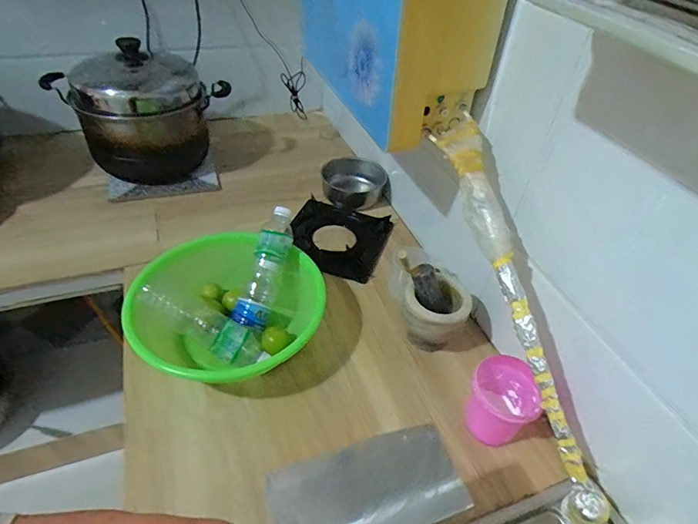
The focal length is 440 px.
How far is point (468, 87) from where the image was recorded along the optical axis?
24.93 inches

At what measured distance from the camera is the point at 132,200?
0.94 m

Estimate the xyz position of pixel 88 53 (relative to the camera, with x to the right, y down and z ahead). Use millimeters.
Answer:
(-554, -444, 929)

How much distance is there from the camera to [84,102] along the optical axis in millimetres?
915

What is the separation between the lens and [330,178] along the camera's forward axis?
40.06 inches

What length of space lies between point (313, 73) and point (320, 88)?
0.269 ft

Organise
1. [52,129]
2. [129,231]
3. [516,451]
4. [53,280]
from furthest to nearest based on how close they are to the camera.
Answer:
[52,129], [129,231], [53,280], [516,451]

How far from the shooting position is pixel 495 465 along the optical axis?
0.60 m

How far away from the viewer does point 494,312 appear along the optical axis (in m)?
0.75

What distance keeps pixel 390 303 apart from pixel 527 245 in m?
0.26

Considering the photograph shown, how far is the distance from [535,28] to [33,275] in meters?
0.91

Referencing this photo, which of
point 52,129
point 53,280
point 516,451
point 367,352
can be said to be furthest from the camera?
point 52,129

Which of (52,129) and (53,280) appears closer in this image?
(53,280)

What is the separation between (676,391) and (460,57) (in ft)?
1.69

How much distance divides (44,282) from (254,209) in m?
0.43

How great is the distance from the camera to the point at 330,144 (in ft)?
3.75

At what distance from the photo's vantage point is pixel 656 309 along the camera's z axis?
0.57m

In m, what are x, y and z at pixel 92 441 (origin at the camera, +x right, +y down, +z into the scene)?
(-0.670, 0.469, 1.136)

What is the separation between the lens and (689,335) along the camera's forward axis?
0.54m

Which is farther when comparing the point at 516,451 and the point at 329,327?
the point at 329,327

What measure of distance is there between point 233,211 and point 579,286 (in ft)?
2.33

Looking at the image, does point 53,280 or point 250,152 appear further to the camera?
point 250,152

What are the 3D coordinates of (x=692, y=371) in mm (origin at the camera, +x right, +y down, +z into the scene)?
(426, 136, 540)
